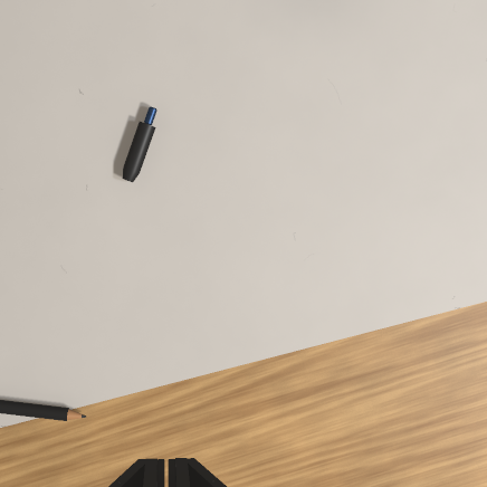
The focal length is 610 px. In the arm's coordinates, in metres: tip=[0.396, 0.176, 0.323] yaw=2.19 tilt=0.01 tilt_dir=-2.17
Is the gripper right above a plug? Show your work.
Plug: at (139, 146)
Going straight down, the gripper lands at: (166, 255)
Gap right in the image ~ -0.017 m
Gap up in the image ~ 0.071 m
Image right, in the arm's axes = (cos(yaw), sin(yaw)) = (cos(2.19), sin(2.19)) = (-0.580, 0.814)
Image up, in the arm's axes = (-sin(yaw), cos(yaw)) = (-0.814, -0.580)
Move = gap right * image right + gap up * image up = -0.017 * (-0.580, 0.814) + 0.071 * (-0.814, -0.580) = (-0.048, -0.055) m
Target = tip + move = (0.396, 0.176) + (-0.048, -0.055) = (0.348, 0.121) m
Distance to move = sqrt((-0.048)**2 + (-0.055)**2) = 0.073 m
Lined up (within 0.02 m)? 0.073 >= 0.02, so no
